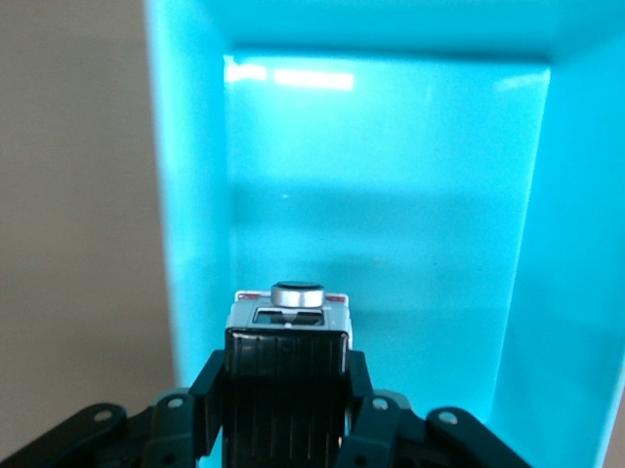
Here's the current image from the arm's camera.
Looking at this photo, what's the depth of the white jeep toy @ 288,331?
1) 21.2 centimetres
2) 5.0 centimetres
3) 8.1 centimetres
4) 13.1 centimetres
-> 4)
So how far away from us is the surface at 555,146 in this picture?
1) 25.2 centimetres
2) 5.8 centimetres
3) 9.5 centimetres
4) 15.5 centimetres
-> 1)
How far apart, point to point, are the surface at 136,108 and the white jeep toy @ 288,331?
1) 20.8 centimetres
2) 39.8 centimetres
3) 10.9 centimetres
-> 1)
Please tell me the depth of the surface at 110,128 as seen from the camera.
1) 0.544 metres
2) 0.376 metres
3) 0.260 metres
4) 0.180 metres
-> 3)
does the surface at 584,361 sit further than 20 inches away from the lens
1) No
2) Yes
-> 1)
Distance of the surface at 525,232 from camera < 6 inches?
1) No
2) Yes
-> 1)
